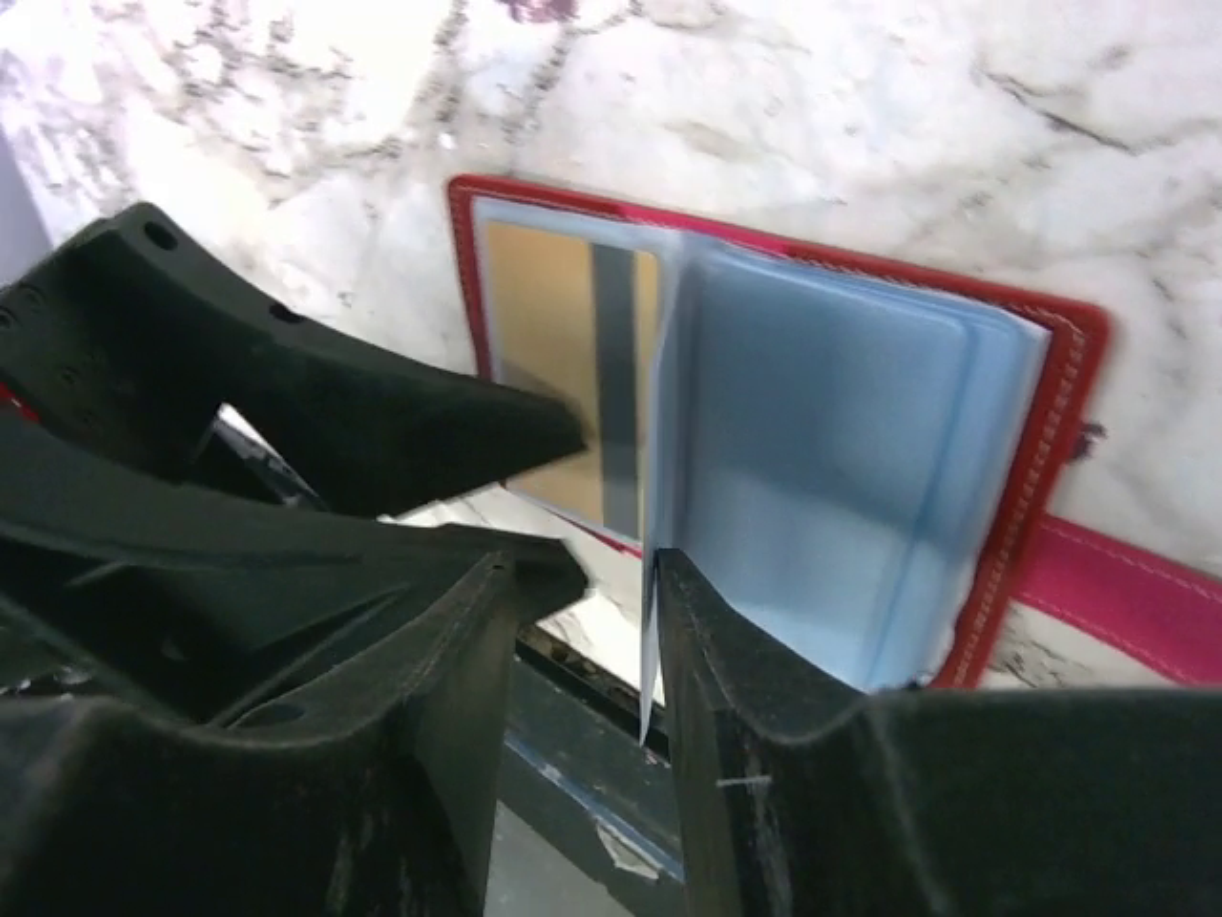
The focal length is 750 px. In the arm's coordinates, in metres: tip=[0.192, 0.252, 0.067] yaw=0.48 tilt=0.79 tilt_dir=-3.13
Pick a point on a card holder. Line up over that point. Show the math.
Card holder: pixel (837, 425)
Spot straight below the gripper: (734, 461)
Offset right in the image ≈ 0.024 m
Offset up in the image ≈ 0.019 m
Image right, in the arm's axes = (cos(yaw), sin(yaw)) = (cos(0.48), sin(0.48)) = (0.887, 0.462)
Image up, in the arm's axes = (-sin(yaw), cos(yaw)) = (-0.462, 0.887)
Move = offset right × image right + offset up × image up = 0.024 × (0.887, 0.462) + 0.019 × (-0.462, 0.887) = (0.013, 0.028) m
Goal = tip + move = (0.192, 0.252) + (0.013, 0.028) = (0.205, 0.280) m
Distance to move = √(0.013² + 0.028²) = 0.031 m
Already lined up (within 0.02 m)? 0.031 ≥ 0.02, so no
